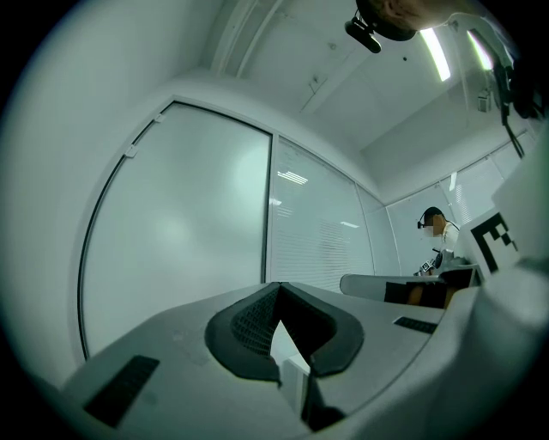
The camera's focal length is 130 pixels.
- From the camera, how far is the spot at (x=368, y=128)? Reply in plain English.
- 81.4 inches from the camera.
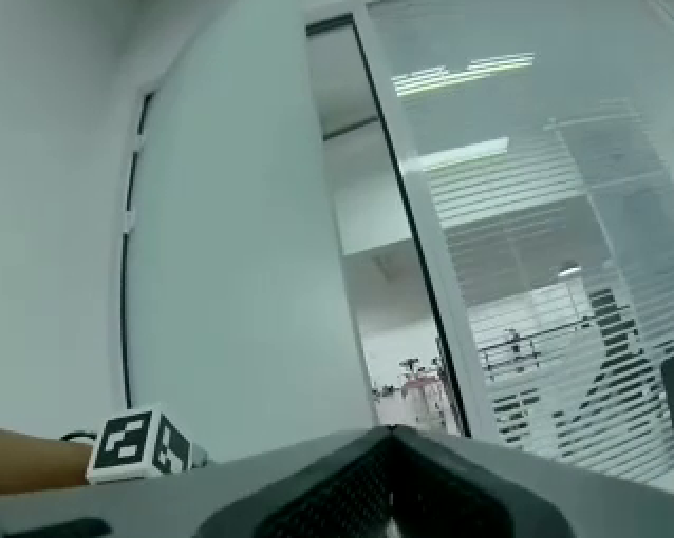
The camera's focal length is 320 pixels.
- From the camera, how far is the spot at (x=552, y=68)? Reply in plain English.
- 28.9 inches from the camera.
